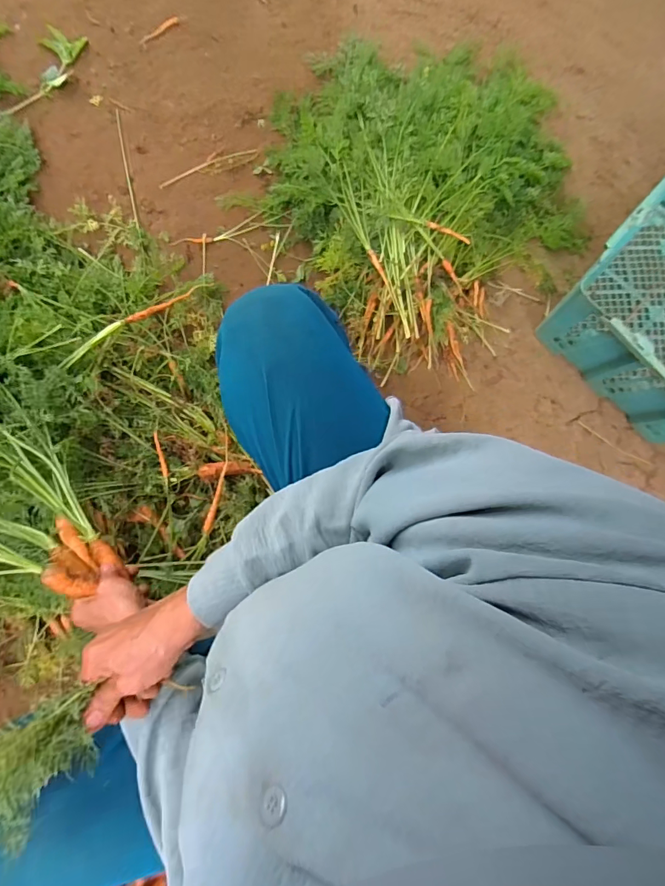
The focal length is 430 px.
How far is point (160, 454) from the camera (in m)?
0.652
